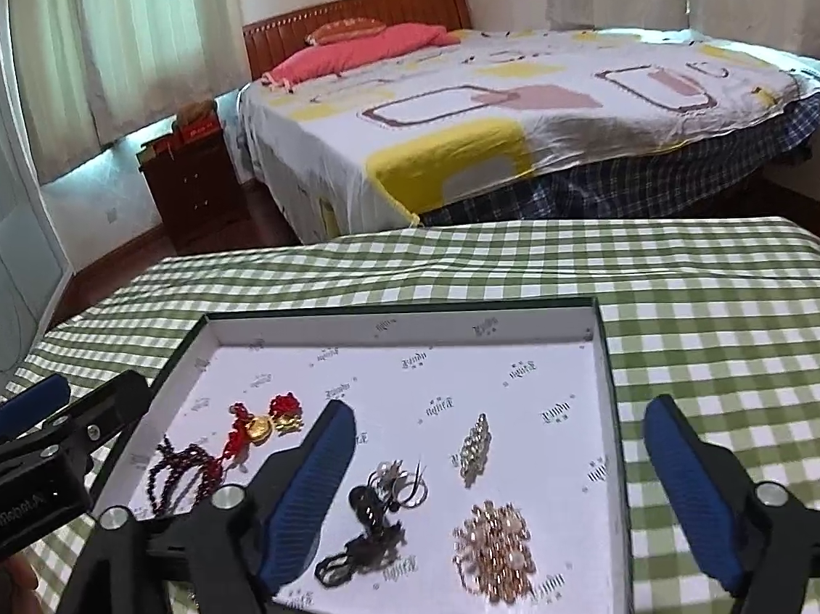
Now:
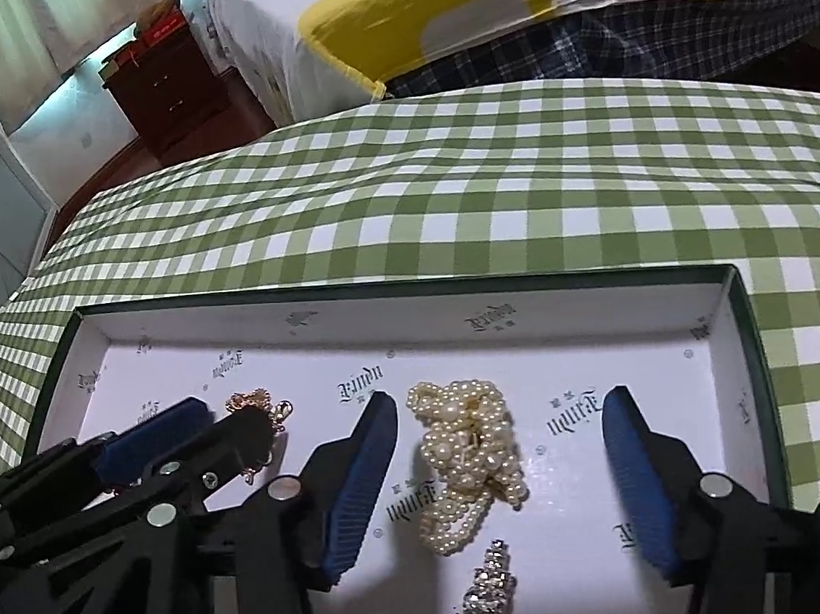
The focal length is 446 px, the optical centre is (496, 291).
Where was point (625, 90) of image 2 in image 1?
[572, 227]
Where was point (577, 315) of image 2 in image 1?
[523, 323]
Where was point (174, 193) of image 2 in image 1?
[264, 265]
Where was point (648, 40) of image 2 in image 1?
[605, 191]
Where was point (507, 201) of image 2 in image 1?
[493, 281]
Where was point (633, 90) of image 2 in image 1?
[577, 227]
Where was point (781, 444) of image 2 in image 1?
[607, 354]
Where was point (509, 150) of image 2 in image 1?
[496, 261]
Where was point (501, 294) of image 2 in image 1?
[491, 311]
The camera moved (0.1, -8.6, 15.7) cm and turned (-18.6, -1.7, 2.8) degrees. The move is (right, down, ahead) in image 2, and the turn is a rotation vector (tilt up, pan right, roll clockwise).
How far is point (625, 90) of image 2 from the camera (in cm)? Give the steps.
Match in image 1: (572, 227)
Lens distortion: too large to triangulate
Depth: about 28.0 cm
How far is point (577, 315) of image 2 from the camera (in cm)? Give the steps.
Match in image 1: (523, 323)
Lens distortion: small
With the camera's turn undone = (523, 323) rotated by (18.6, 1.7, -2.8) degrees = (535, 174)
Disparity in y = 174 - 315 = -141 px
Pixels from centre = 174 - 291 = -117 px
Depth = (focal length * move down - pixels from centre * move ahead) / disparity = (446 * (-8.6) - (-117) * 15.7) / (-141) = (-3835.6 - (-1836.9)) / (-141) = -1998.7 / (-141) = 14.2 cm
